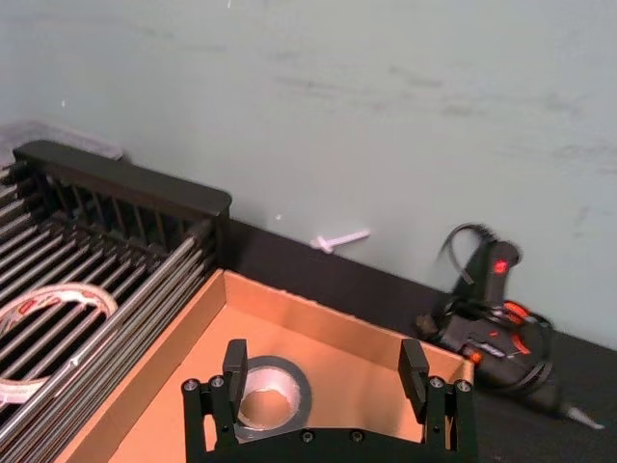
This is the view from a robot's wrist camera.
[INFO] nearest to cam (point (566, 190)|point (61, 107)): point (566, 190)
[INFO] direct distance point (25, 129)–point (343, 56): 16 inches
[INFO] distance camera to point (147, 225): 14 inches
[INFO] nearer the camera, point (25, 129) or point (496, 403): point (496, 403)
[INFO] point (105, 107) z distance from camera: 17 inches
